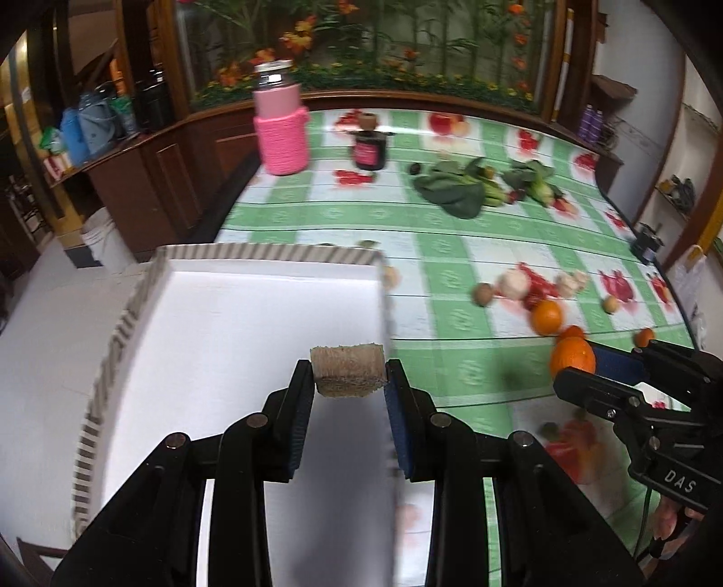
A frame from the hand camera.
Which one is closer up, the cabinet at <149, 181> or the white tray at <253, 312>? Reply in plain English.
Of the cabinet at <149, 181> and the white tray at <253, 312>, nearest the camera position is the white tray.
Based on this photo, what's the distance between the spot at pixel <158, 245> and the beige-brown fruit chunk at <348, 369>, in millimeters? No need to be exact. Reply in plain English.
The spot at pixel <158, 245> and the beige-brown fruit chunk at <348, 369> sit about 1631 millimetres from each other.
quick q: the beige-brown fruit chunk at <348, 369> under 50 millimetres from the cam?
nope
How far off is the spot at pixel <492, 85> from whoever took this picture, in millimeters? No need to be exact. Reply in plain English.
As far as I can tell, the spot at pixel <492, 85> is 921 millimetres from the camera.
Can you tell if the spot at pixel <324, 357> is more than 70 millimetres away from the camera?
yep
How long would a straight line from the cabinet at <149, 181> to the spot at pixel <324, 357> be, in millimeters? No need to be exact. Reply in plain English.
Going straight from the cabinet at <149, 181> to the spot at pixel <324, 357> covers 1406 millimetres.
Nearer to camera: the spot at pixel <298, 66>, or the spot at pixel <165, 239>? Reply in plain English.
Comparing how far the spot at pixel <298, 66> and the spot at pixel <165, 239> are from the camera, the nearer is the spot at pixel <298, 66>.
From the camera, how far is the spot at pixel <158, 245>, in millimeters? No need to be exact. Reply in plain English.
Relative to the camera, the spot at pixel <158, 245> sits at a depth of 1295 millimetres.
